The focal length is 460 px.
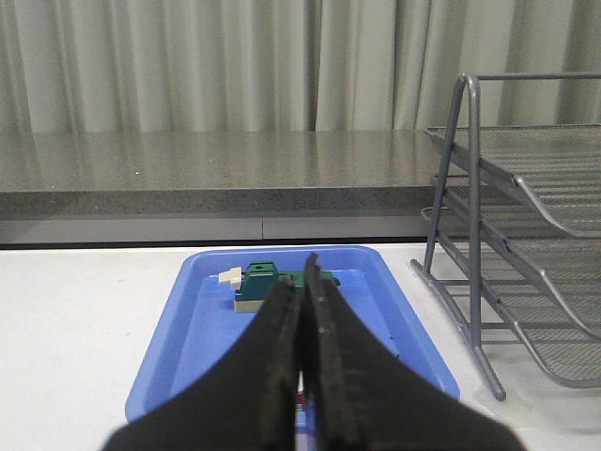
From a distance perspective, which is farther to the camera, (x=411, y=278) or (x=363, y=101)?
(x=363, y=101)

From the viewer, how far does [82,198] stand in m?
0.708

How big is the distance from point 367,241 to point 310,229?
9.6 cm

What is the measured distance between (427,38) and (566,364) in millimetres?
956

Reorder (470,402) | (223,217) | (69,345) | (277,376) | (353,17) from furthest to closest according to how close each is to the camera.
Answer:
(353,17), (223,217), (69,345), (470,402), (277,376)

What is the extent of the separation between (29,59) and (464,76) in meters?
1.140

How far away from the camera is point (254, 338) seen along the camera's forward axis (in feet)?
0.292

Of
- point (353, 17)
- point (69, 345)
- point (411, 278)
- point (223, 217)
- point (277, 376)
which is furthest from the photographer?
point (353, 17)

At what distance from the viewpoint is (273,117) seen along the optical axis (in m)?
1.253

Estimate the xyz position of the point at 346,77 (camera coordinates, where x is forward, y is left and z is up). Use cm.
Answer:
(120.6, -11.7, 33.2)

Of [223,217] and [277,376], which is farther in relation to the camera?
[223,217]

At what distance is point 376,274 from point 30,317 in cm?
41.5

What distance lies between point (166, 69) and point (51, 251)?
65.2 centimetres

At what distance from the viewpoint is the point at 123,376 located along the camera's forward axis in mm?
439

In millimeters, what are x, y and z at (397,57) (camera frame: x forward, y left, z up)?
(1196, -249, 380)

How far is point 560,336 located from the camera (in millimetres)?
469

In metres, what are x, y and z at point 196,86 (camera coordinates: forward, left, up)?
(1.182, 0.268, 0.301)

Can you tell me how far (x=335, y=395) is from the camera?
0.071 meters

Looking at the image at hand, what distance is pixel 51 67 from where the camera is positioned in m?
1.212

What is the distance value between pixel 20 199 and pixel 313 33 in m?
0.784

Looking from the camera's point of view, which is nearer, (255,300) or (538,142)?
(255,300)

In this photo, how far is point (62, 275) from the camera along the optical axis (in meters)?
0.642

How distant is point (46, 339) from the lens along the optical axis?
0.498 meters
